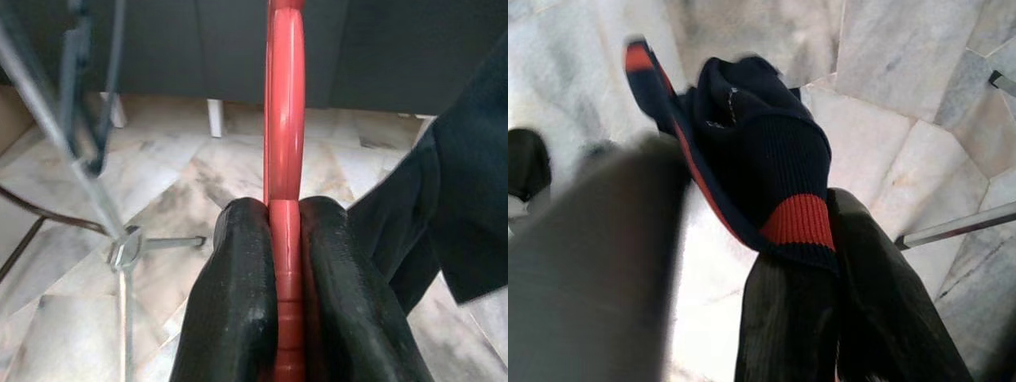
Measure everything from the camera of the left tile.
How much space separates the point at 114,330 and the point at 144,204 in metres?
0.370

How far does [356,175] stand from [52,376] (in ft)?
3.134

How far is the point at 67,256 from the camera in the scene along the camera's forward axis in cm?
90.0

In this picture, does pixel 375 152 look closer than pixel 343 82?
No

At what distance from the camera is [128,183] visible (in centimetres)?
107.3

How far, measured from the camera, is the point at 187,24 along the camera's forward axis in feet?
2.818

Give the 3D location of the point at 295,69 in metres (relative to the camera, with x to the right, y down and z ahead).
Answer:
(0.012, -0.034, 0.094)

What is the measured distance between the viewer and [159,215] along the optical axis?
0.982 meters

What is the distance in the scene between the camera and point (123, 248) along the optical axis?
1.843 ft

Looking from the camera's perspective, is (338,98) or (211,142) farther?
(211,142)

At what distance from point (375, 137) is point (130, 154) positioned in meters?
0.875

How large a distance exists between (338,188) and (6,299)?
94.1 centimetres

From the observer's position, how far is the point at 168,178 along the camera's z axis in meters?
1.085

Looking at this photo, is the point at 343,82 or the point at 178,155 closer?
the point at 343,82

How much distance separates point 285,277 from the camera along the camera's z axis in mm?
77

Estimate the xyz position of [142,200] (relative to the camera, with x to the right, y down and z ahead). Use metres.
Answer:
(-0.344, 0.028, 1.025)

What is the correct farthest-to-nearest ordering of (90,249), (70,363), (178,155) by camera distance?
(178,155), (90,249), (70,363)

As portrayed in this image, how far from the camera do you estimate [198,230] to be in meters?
0.947

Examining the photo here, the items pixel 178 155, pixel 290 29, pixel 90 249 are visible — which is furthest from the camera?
pixel 178 155

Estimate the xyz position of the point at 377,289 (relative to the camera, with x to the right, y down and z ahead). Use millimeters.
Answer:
(22, 18, 60)

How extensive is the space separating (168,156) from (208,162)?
0.472ft

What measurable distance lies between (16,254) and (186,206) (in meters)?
0.433

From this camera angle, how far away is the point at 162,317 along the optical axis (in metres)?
0.787
